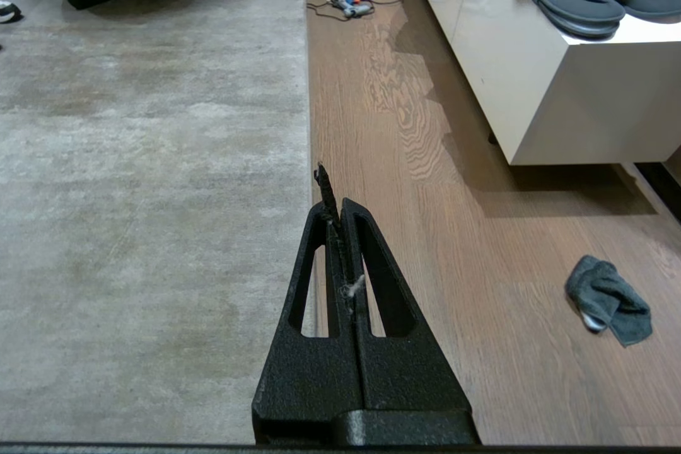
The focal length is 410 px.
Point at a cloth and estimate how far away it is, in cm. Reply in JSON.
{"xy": [608, 302], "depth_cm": 82.7}
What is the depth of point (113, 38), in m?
1.595
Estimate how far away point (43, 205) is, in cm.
104.7
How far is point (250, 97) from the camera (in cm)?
133.3
